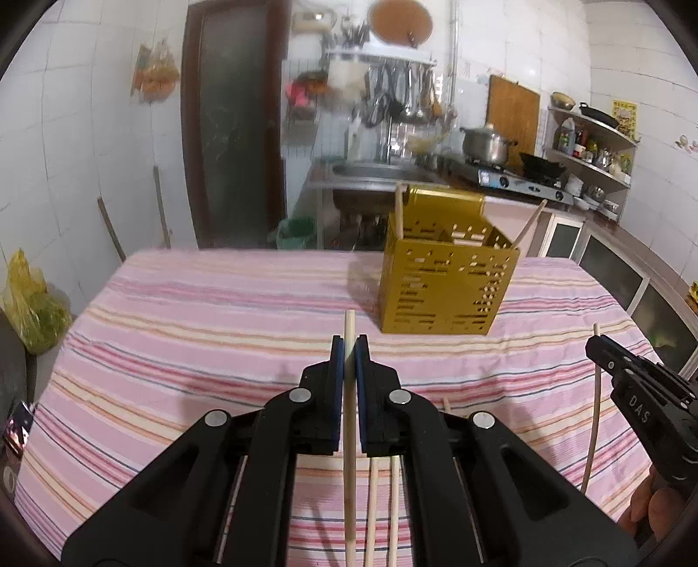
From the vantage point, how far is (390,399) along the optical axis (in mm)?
71

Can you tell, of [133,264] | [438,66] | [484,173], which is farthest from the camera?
[438,66]

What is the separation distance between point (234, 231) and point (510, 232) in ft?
5.36

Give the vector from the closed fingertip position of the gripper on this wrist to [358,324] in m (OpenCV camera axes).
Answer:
(0.013, 0.024, 0.206)

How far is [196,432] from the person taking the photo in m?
0.05

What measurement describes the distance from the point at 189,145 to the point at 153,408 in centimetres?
162.6

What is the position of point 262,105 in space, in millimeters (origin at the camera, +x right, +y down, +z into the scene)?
(-478, -957, 1219)

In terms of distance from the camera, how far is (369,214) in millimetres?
1118

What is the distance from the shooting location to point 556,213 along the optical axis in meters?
1.05

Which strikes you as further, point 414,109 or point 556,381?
point 414,109

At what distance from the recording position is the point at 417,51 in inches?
41.15

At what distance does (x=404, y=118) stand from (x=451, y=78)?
442mm

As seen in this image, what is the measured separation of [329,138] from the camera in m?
1.34

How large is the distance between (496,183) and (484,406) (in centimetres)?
110.3

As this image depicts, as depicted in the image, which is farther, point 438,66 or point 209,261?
point 438,66

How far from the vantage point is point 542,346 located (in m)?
0.30

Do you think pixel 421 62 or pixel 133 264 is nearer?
pixel 133 264

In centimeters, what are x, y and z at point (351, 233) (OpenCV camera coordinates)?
(1.3, -24.1, 144.4)

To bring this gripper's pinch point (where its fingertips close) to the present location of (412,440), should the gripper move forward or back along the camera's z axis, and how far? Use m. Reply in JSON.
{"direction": "back", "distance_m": 0.075}

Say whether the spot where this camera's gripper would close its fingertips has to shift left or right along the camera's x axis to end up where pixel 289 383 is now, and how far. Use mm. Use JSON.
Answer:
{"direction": "left", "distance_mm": 61}

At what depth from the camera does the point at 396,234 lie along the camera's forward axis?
0.26 m

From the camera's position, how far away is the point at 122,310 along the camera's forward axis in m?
0.30

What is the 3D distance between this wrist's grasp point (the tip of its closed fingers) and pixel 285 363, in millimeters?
172

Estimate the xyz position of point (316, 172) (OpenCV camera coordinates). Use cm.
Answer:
(-13.9, -44.4, 107.2)

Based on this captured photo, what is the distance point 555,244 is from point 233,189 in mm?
1910

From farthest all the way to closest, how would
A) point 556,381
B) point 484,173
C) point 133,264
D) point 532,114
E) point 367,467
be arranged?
1. point 532,114
2. point 484,173
3. point 133,264
4. point 556,381
5. point 367,467

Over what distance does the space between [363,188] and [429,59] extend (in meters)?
0.95
